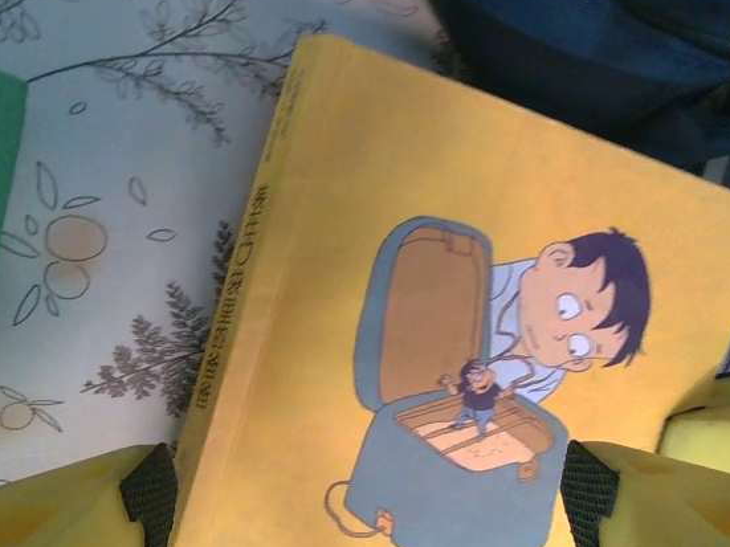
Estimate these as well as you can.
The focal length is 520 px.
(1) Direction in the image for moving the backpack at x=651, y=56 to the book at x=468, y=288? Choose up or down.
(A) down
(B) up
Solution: (A) down
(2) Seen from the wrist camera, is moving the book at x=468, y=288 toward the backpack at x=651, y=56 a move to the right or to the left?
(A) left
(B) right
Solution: (B) right
